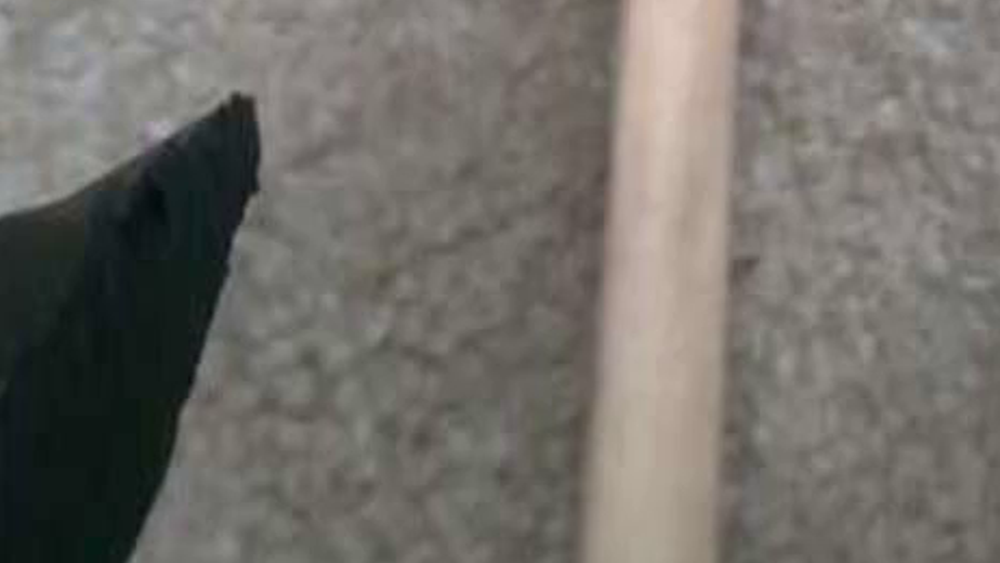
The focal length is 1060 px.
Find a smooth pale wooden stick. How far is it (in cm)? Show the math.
Position in the image: (667, 76)
Edges: (615, 86), (734, 92)
Size in the image = √((734 − 615)² + (92 − 86)²) = 119 px
Physical size ≈ 1.3 cm
Distance = focal length × physical size / size in the image = 1060 × 1.3 / 119 = 11.6 cm
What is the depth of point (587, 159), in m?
0.124
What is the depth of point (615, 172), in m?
0.116
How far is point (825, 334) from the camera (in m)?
0.118
